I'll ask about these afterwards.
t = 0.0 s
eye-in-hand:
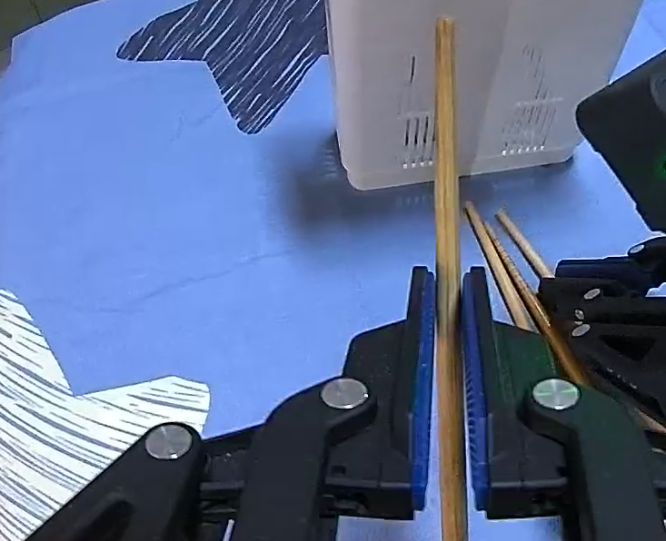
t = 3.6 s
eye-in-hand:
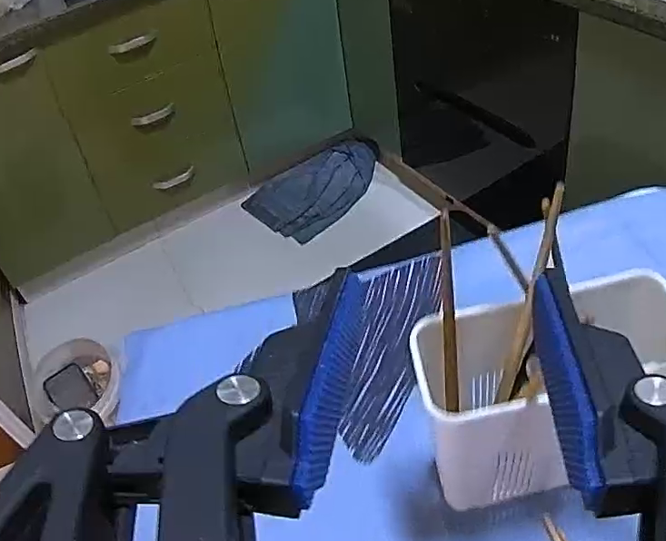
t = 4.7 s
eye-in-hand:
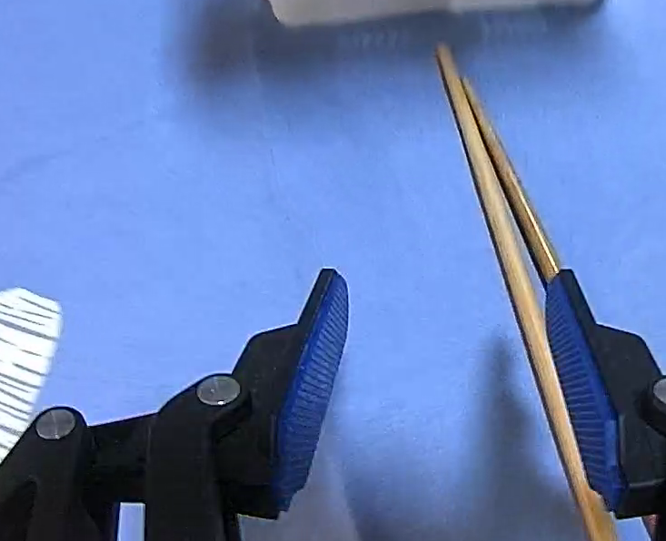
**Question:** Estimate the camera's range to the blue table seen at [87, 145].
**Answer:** about 19.0 centimeters

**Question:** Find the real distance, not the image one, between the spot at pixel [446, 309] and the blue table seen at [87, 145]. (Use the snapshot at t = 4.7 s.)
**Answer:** about 13.9 centimeters

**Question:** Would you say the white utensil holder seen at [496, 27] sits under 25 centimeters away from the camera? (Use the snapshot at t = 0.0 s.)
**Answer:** yep

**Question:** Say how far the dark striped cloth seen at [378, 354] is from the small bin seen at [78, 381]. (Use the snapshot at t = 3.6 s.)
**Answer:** about 99.8 centimeters

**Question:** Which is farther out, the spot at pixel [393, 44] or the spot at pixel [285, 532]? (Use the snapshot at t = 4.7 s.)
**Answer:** the spot at pixel [393, 44]

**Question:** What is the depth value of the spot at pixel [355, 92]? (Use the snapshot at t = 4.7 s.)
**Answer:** about 18.4 centimeters

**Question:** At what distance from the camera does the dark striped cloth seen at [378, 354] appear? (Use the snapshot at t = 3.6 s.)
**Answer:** about 46.8 centimeters

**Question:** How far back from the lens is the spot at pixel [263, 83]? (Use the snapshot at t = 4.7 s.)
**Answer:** about 18.8 centimeters

